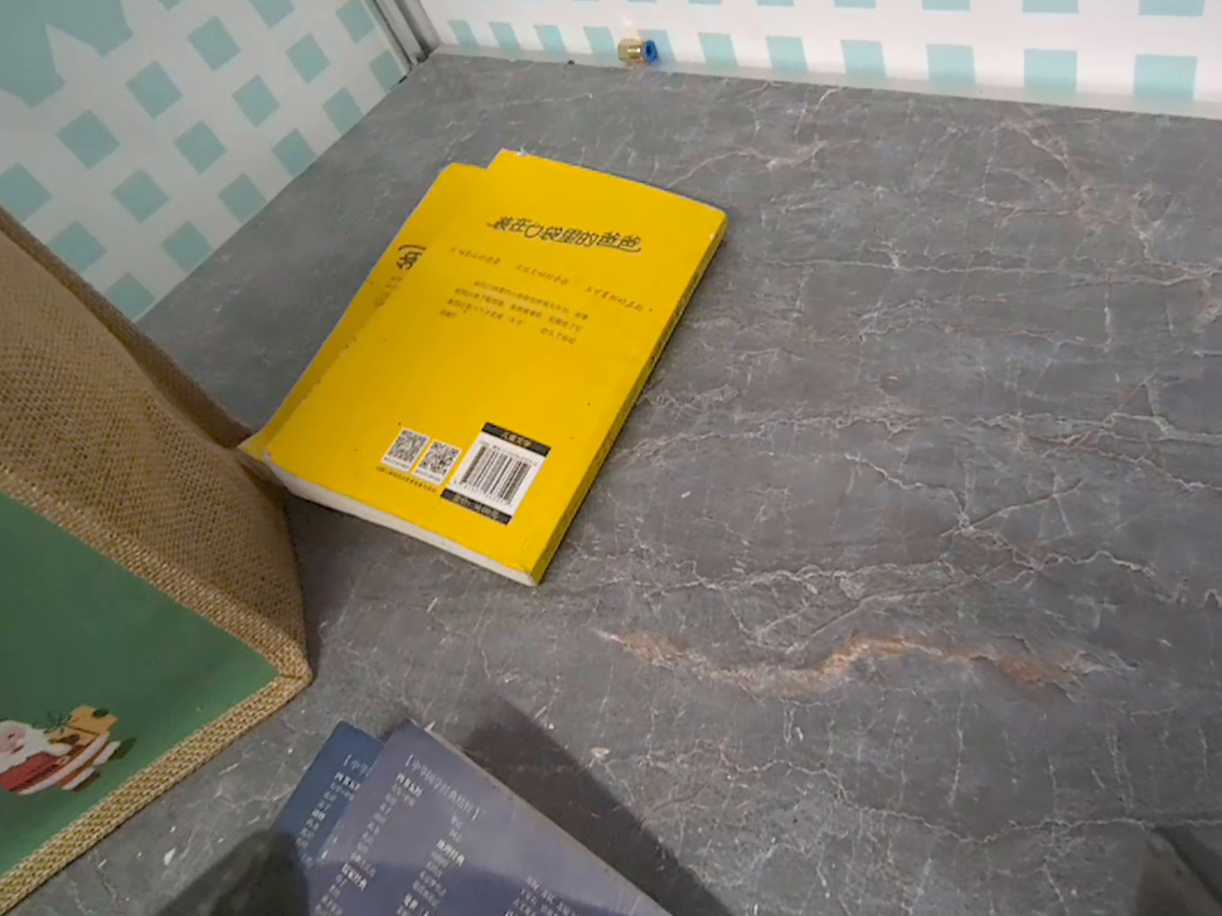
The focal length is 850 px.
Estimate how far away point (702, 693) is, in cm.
30.9
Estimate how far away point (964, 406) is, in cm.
35.0
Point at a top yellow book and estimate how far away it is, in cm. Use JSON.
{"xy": [444, 425], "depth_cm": 38.5}
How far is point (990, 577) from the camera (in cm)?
30.2
